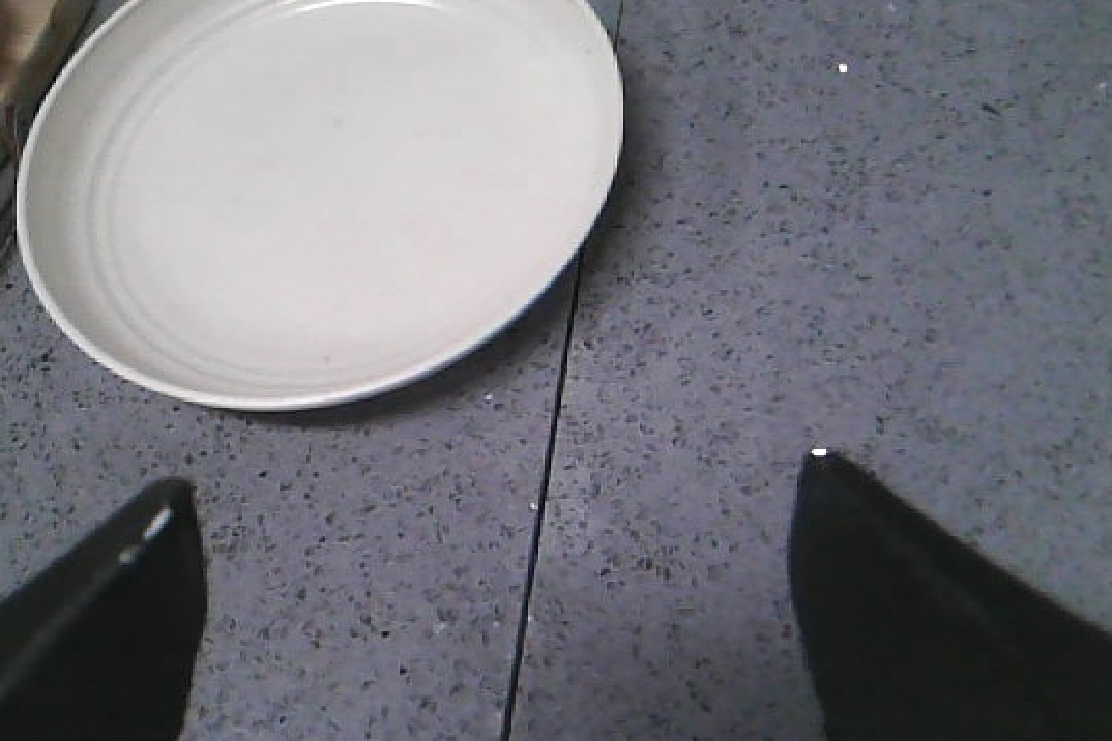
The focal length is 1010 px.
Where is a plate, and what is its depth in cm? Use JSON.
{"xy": [326, 154], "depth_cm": 34.7}
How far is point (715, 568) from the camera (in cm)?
25.6
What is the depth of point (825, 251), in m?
0.30
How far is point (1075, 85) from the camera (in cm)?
31.9
